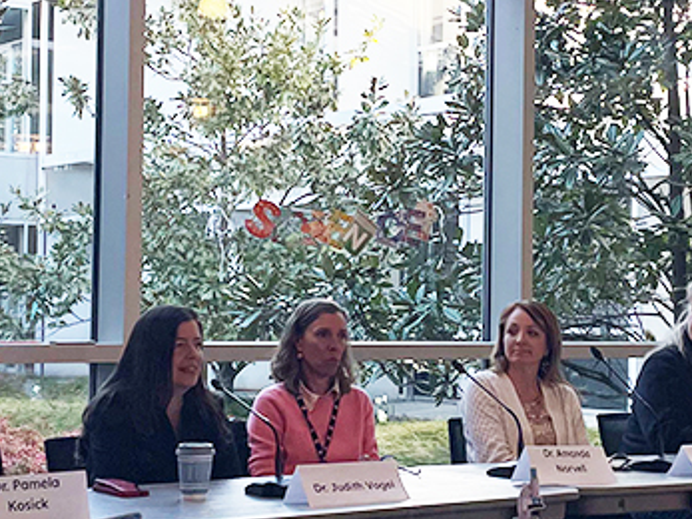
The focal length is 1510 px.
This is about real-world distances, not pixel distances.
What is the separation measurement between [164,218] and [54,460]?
1.28m

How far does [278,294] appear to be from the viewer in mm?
5023

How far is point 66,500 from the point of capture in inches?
103

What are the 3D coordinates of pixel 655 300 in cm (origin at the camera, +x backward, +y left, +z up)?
(-591, -122, -16)

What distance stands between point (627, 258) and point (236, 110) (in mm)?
1766

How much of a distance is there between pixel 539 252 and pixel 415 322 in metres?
0.62

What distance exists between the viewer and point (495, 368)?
13.8 feet

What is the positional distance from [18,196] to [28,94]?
1.01 ft

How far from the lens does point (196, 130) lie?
4.93 m

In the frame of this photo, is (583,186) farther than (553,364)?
Yes

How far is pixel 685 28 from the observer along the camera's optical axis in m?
6.09

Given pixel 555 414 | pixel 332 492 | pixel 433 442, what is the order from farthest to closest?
pixel 433 442
pixel 555 414
pixel 332 492

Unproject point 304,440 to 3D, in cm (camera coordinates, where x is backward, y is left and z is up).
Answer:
(-371, 10, -44)

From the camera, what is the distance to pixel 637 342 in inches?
228

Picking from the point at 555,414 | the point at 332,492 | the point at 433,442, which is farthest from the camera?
the point at 433,442

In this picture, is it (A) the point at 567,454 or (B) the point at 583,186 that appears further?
(B) the point at 583,186

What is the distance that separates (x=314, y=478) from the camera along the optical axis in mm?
2961

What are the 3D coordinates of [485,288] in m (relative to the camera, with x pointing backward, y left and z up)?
(-5.52, -0.51, -0.11)

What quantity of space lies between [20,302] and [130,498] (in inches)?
63.4

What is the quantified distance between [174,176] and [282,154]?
1.36 feet

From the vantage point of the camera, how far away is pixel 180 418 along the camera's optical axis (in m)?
3.50

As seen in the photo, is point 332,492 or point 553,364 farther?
point 553,364

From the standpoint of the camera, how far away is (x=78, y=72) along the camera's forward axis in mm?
4719
